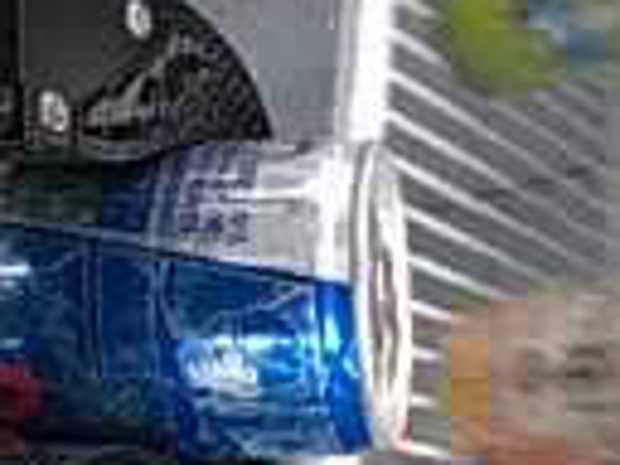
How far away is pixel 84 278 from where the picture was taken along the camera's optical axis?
0.542 ft

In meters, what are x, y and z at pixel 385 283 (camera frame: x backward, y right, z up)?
(-0.166, 0.012, -0.008)

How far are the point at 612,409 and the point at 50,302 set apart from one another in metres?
0.206

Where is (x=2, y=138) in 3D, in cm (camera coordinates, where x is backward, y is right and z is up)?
(-14.8, -3.7, 1.1)

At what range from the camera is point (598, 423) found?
0.326 meters

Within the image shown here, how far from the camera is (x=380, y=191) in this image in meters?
0.171

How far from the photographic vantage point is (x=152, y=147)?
0.557 feet

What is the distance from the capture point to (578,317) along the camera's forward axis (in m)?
0.338

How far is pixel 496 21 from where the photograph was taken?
0.402 m

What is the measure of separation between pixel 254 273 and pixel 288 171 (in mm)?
18

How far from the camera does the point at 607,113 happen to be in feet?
1.665

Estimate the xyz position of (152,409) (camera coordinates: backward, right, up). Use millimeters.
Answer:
(-163, -22, -26)

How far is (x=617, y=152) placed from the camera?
1.654 ft

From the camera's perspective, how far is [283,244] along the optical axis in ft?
0.516

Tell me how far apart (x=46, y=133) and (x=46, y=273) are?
0.025 meters
